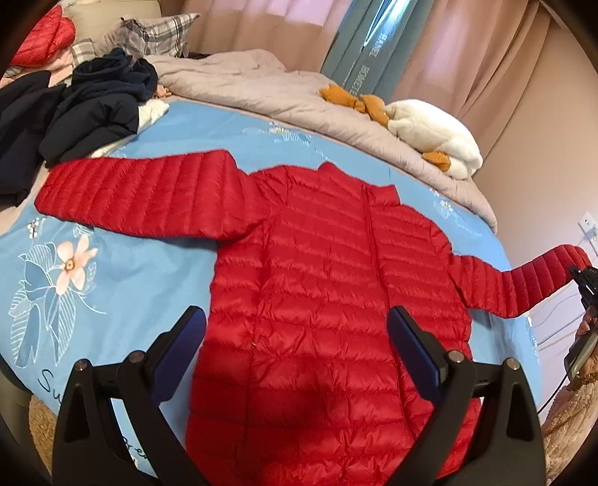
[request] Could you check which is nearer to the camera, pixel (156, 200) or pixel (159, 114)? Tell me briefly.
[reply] Should be pixel (156, 200).
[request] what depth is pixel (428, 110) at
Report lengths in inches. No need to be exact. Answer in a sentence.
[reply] Pixel (428, 110) sits about 27 inches away.
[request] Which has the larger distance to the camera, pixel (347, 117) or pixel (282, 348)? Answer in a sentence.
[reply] The more distant is pixel (347, 117).
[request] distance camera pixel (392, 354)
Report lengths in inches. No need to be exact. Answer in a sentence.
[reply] It's 9 inches away.
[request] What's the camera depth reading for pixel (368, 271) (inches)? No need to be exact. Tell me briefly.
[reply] Depth: 12 inches.
